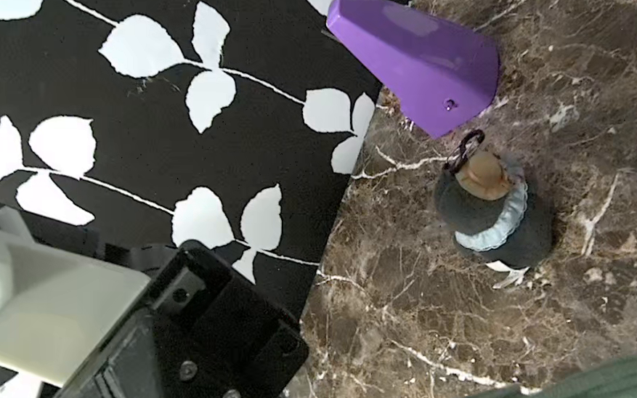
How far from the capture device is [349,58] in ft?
2.775

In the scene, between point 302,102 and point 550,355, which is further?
point 302,102

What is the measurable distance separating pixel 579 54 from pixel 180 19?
1.796ft

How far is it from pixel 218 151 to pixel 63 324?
2.019ft

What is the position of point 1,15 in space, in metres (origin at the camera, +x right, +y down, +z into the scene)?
(-0.394, -0.213, 0.679)

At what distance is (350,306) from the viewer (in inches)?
27.49

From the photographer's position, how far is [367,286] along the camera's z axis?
67.4cm

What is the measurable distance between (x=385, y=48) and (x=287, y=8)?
1.052 ft

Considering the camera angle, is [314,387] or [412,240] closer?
[412,240]

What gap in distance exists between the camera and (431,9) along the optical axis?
75.5cm

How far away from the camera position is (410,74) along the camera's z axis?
0.547 meters

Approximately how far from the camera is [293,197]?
0.843 meters

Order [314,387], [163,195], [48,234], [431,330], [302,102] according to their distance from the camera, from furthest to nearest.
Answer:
[302,102] → [163,195] → [314,387] → [431,330] → [48,234]

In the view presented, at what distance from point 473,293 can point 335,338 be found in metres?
0.272

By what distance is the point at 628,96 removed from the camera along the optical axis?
0.401 meters

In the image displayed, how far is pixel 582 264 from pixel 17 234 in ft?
1.280

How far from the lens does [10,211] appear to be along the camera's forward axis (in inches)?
7.50

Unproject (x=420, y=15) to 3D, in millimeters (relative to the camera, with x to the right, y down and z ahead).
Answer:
(118, -191, 551)

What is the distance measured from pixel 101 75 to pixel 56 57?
55 millimetres

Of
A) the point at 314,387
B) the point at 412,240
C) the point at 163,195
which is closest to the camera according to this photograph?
the point at 412,240

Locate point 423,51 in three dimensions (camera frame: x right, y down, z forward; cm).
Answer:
(11.8, -15.0, 53.6)

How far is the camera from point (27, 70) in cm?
69.6
